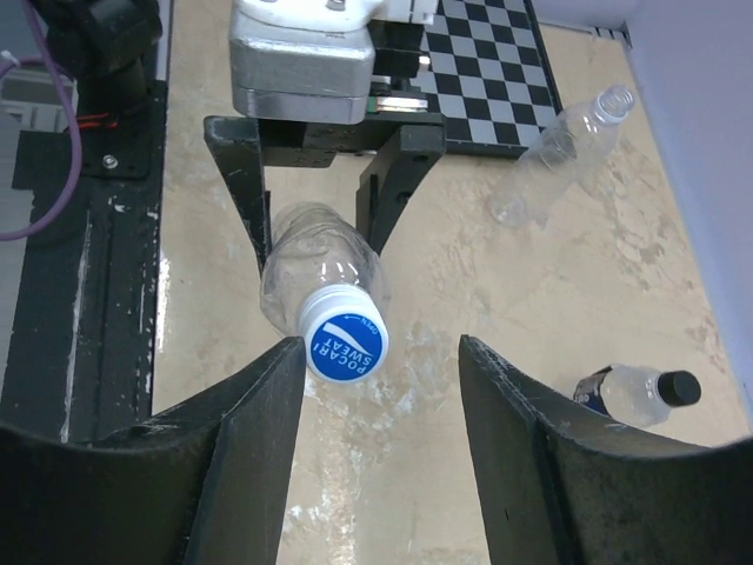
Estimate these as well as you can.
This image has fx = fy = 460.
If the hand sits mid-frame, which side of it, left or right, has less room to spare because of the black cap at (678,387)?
Right

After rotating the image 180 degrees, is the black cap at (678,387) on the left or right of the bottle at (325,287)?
Left

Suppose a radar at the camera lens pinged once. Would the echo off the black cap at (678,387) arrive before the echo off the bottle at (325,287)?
No

